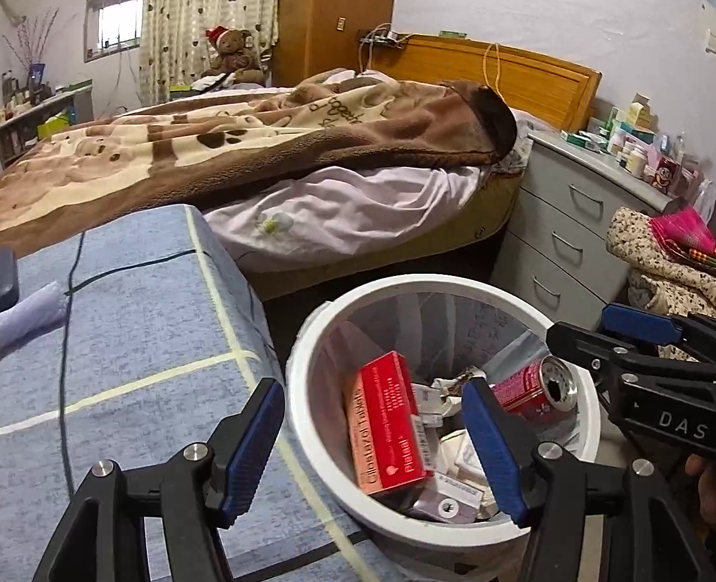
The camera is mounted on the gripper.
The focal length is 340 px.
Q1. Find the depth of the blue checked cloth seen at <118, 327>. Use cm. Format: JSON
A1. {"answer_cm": 24.5}

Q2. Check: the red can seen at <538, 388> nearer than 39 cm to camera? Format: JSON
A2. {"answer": true}

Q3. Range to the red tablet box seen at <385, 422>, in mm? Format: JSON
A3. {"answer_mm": 248}

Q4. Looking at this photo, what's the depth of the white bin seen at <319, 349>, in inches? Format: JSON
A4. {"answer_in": 9.9}

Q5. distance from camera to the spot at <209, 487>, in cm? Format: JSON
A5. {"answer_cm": 6.6}

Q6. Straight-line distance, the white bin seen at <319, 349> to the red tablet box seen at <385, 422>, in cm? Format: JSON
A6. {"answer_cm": 7.5}

